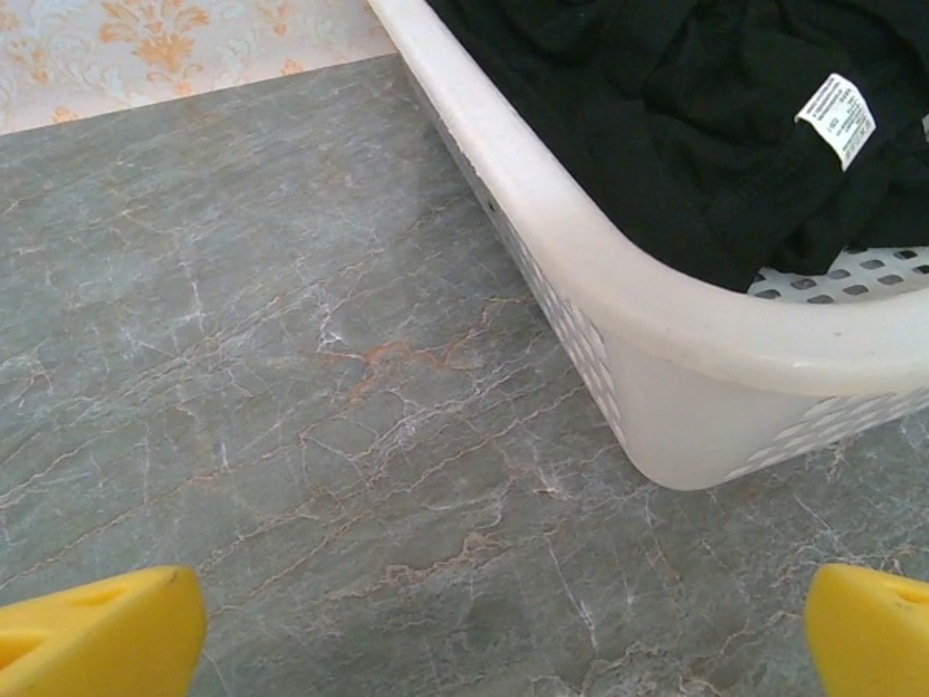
- please estimate depth for the white basket near column 697, row 349
[cm] Just the number.
= 7.4
- If the jaws kept going straight ahead, would they pass within 5 cm of the cloth near column 666, row 101? Yes or no?
= no
- sideways offset the white basket near column 697, row 349 vs gripper
[cm] Just the number. Use signs: + is right.
= 2.4
